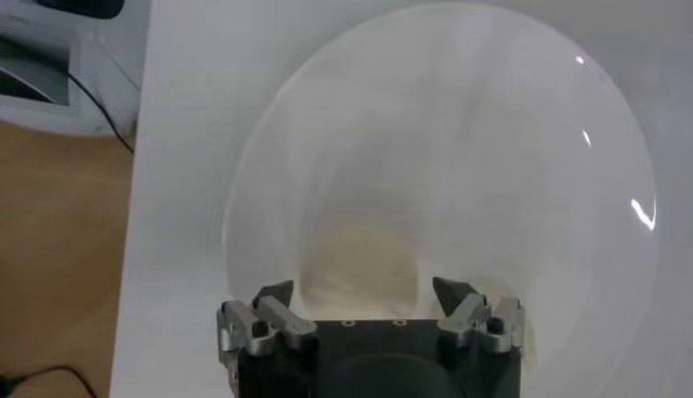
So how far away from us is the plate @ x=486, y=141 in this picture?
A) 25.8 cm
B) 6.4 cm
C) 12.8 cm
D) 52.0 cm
A
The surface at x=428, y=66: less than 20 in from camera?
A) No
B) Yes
B
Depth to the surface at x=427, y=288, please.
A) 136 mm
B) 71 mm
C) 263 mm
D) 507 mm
C
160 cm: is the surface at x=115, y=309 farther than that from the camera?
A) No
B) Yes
A
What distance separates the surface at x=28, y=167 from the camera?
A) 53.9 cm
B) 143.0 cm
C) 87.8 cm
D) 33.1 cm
C
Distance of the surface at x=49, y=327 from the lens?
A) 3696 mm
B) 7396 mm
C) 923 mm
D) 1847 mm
C
